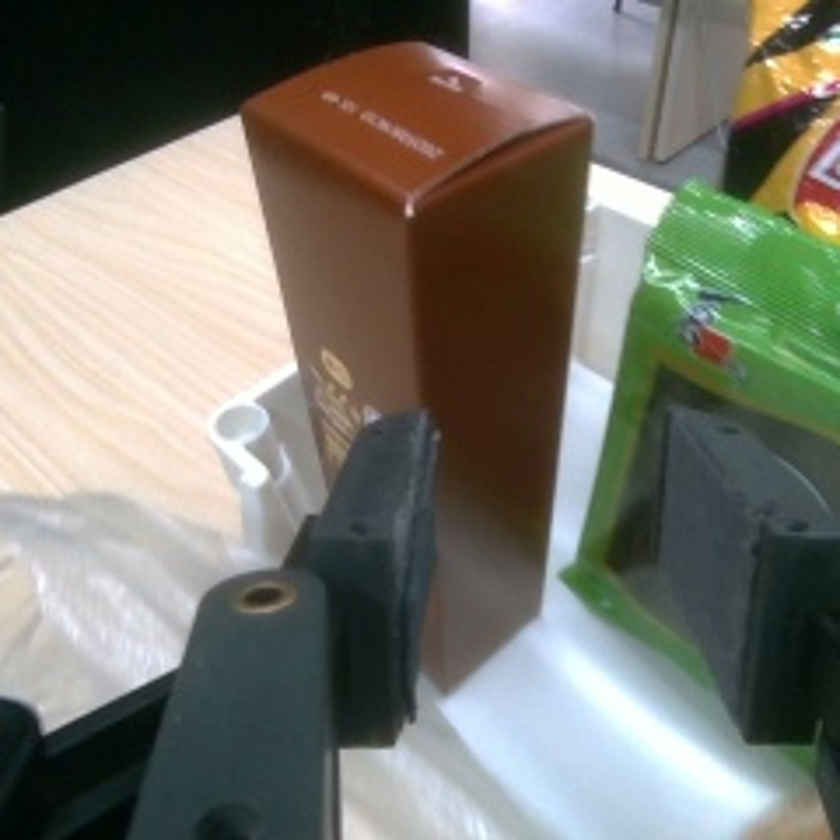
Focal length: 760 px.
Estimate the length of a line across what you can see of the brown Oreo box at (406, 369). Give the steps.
Actual size ≈ 6.8 cm
Edges: (305, 393), (567, 332)
Size in pixels = √((567 - 305)² + (393 - 332)²) = 269 px
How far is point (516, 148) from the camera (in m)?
0.139
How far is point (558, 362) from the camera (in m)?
0.188
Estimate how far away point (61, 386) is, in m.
0.366
